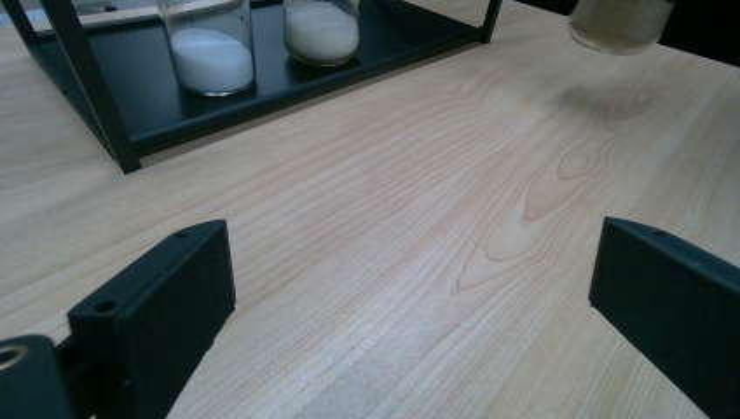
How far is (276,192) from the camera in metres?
0.235

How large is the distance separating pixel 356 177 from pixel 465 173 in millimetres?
77

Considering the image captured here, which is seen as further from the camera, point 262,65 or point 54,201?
point 262,65

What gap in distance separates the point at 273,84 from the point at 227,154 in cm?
8.3

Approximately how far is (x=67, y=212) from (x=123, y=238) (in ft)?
0.135

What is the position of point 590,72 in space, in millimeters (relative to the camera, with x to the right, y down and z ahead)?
(243, -152, 414)

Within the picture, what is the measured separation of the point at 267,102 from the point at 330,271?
0.519ft

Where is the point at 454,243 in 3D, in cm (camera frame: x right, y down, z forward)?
(4.8, 1.9, 21.7)

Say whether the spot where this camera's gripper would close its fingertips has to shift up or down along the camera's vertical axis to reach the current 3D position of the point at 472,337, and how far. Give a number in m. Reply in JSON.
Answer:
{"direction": "down", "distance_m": 0.051}

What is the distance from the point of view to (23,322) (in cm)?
15.7

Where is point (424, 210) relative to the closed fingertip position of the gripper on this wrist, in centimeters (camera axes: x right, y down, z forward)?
(2.4, -0.7, 12.2)

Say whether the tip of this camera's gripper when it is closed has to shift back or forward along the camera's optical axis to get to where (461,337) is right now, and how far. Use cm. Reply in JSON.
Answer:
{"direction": "forward", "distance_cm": 5.8}

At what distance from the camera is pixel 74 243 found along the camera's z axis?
19.0 centimetres

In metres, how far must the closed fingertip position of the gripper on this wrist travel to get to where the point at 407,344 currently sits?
0.074

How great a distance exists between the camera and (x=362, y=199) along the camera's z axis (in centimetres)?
23.7

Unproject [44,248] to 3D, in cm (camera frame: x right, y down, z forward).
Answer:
(-16.1, 1.9, 18.6)

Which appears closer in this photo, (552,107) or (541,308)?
(541,308)

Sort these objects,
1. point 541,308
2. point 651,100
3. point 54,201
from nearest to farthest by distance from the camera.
point 541,308, point 54,201, point 651,100

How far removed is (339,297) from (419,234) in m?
0.063

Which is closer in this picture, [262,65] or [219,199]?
[219,199]

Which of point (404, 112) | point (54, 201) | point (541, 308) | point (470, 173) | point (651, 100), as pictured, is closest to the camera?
point (541, 308)

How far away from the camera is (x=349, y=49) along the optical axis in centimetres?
34.1

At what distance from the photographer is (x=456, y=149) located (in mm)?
287

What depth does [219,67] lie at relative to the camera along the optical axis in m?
0.274

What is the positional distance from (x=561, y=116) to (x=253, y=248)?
0.291 metres

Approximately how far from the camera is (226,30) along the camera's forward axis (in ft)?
0.859

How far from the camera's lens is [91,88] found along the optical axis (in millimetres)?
193
